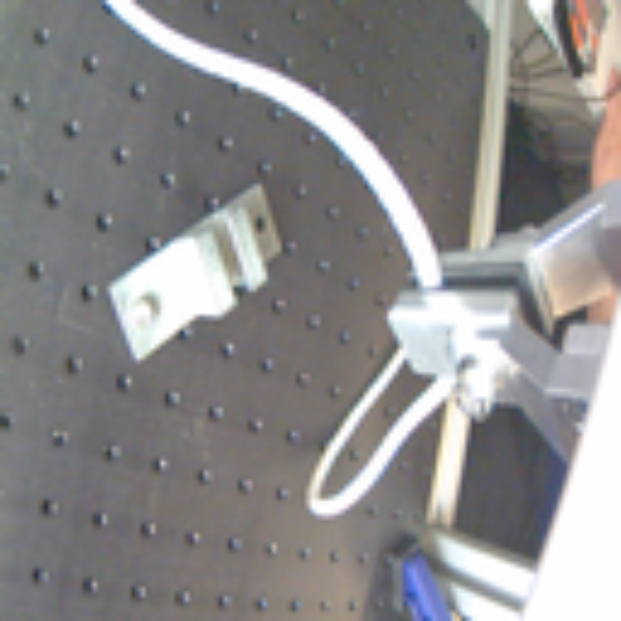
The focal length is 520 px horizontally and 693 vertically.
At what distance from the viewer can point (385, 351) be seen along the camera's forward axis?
328mm

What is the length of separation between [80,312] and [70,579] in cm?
9.2

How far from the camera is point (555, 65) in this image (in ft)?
4.63

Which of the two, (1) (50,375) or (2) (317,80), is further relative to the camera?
(2) (317,80)

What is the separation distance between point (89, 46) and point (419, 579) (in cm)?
31.4

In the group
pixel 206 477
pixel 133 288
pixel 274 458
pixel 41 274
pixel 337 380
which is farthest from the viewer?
pixel 337 380

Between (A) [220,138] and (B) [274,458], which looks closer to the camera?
(A) [220,138]

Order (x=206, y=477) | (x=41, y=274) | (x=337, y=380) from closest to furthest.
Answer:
1. (x=41, y=274)
2. (x=206, y=477)
3. (x=337, y=380)

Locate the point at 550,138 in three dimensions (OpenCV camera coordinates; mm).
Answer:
(855, -466, 1649)

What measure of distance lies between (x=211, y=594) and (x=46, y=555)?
8.9 centimetres

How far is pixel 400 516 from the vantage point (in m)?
0.34

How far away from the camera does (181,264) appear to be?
0.23 metres

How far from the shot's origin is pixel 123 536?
0.23 metres

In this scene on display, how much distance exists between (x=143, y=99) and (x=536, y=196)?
62.7cm

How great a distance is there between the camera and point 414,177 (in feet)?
1.12

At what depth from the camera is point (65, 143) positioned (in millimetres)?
206

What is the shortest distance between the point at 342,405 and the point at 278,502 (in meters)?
0.06

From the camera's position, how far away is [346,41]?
304mm

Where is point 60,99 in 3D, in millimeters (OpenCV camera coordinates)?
(-109, -71, 204)

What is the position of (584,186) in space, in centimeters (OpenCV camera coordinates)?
(94.7, -32.8, 158.3)

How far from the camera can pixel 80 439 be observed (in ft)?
0.70

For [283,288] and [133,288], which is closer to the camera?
[133,288]

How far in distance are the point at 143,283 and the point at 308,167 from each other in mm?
109
